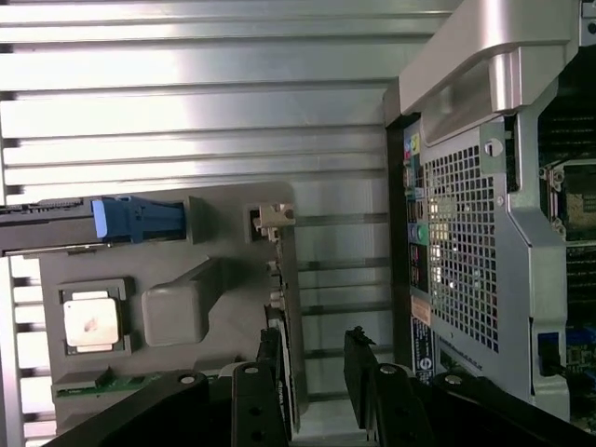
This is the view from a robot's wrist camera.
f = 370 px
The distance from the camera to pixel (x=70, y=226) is 0.16 metres.
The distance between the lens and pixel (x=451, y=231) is 0.23 metres.
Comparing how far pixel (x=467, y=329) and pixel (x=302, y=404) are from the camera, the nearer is pixel (x=467, y=329).
